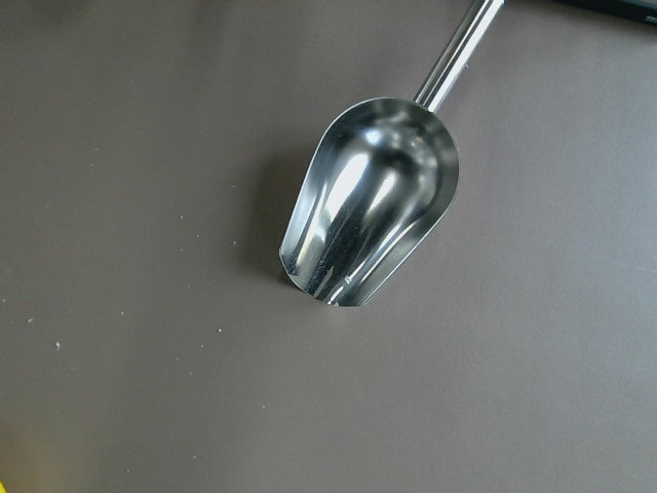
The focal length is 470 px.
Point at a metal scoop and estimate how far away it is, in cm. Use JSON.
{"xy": [382, 177], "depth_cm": 33.9}
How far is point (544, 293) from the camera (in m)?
0.352
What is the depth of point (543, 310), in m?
0.350
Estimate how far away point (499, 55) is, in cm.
37.7
